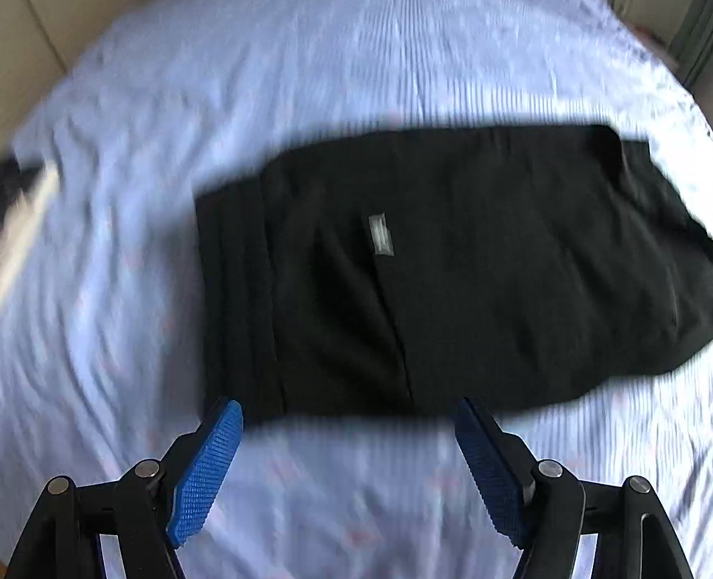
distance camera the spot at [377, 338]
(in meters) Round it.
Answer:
That's 0.19 m.
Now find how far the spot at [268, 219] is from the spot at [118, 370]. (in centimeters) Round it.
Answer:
It comes to 16 cm.
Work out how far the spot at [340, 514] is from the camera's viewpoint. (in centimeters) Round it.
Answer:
Roughly 17 cm.
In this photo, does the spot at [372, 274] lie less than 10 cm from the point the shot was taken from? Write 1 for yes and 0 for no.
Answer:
0
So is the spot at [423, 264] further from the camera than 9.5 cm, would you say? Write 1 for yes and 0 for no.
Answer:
1
